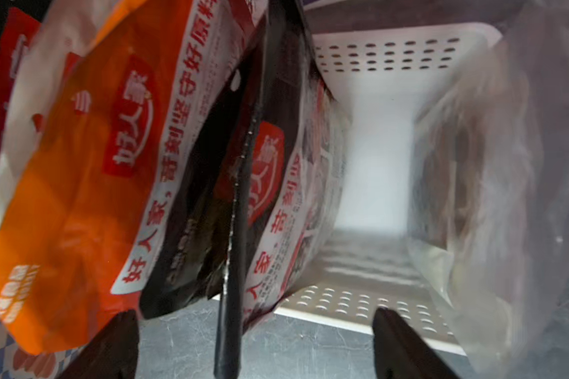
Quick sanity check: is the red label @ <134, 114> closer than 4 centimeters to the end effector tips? no
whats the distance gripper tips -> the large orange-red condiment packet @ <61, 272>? ~8.3 centimeters
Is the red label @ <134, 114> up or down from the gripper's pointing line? up
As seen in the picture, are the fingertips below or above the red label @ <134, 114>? below
